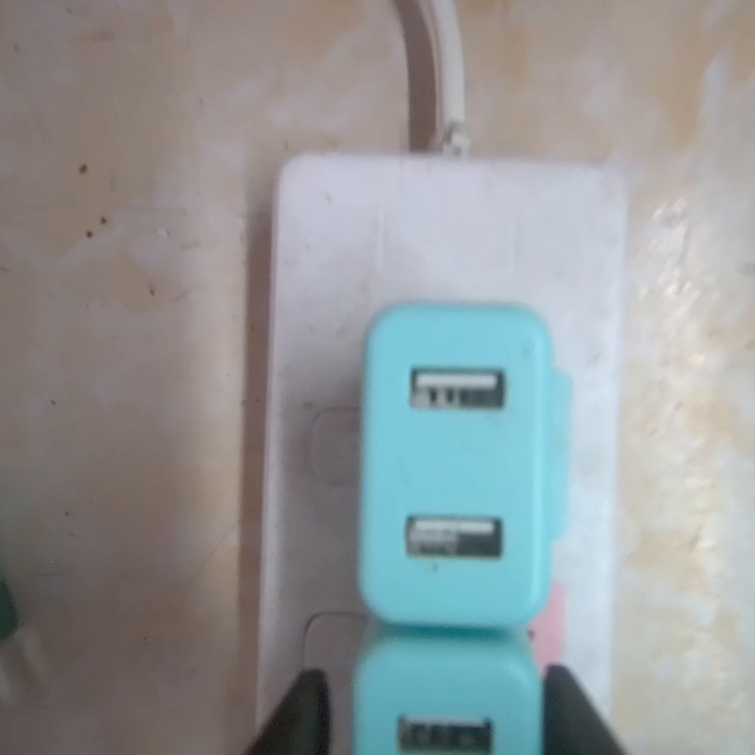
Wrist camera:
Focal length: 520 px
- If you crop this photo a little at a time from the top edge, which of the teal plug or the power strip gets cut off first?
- The power strip.
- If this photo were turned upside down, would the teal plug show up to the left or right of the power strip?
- Right.
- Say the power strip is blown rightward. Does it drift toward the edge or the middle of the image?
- The edge.
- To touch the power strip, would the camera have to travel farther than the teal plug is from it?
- Yes.
